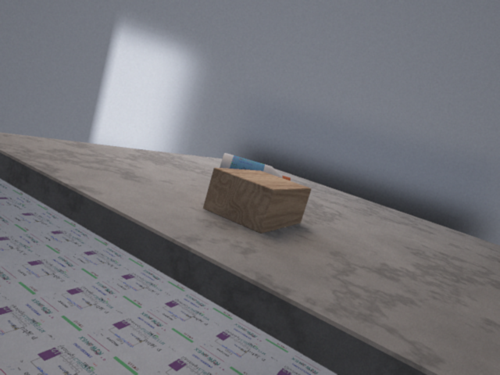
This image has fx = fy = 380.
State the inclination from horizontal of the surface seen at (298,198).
~90 degrees.
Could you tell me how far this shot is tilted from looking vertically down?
~81 degrees.
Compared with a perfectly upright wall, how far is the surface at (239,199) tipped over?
~0 degrees.
